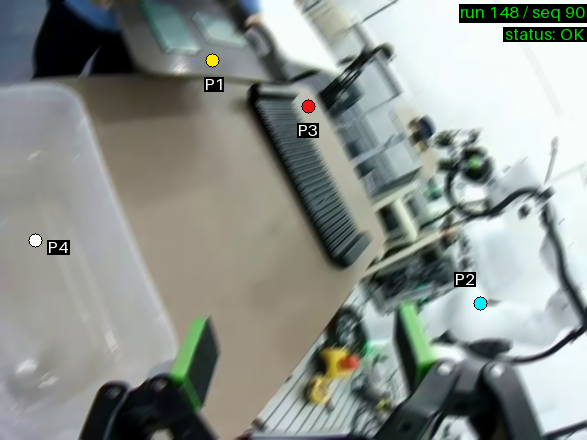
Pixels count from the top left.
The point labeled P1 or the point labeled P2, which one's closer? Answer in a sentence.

It's the point labeled P1.

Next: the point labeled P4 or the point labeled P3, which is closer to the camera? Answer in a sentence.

It looks like the point labeled P4 is nearer.

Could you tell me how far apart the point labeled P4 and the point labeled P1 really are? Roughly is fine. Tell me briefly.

46 cm or so.

